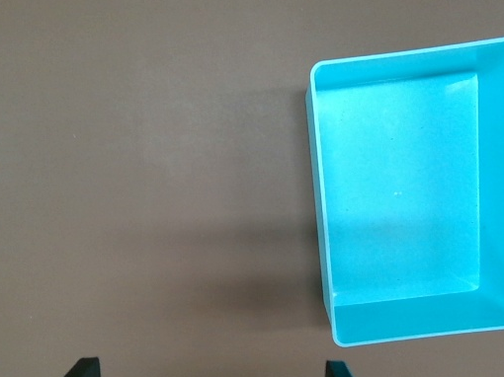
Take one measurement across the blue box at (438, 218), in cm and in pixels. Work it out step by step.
Physical span ≈ 31.7 cm
Opposite edges: (424, 49), (449, 332)
Span in the image = √((449 − 424)² + (332 − 49)²) = 284 px
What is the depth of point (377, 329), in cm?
46.7
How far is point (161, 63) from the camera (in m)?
0.490
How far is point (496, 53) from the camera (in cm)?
42.2
